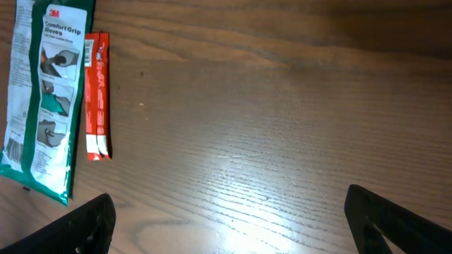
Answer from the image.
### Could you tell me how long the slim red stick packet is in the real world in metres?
Roughly 0.155 m.

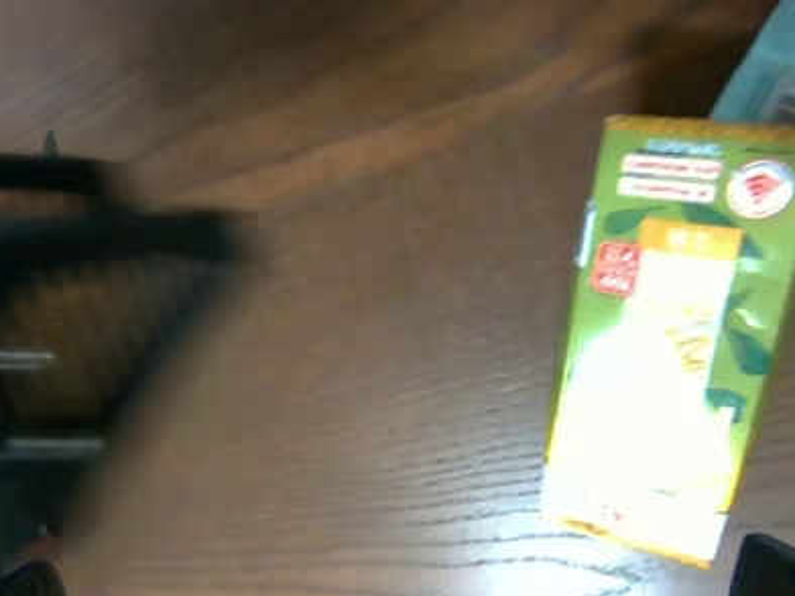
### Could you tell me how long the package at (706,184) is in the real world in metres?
Roughly 0.127 m.

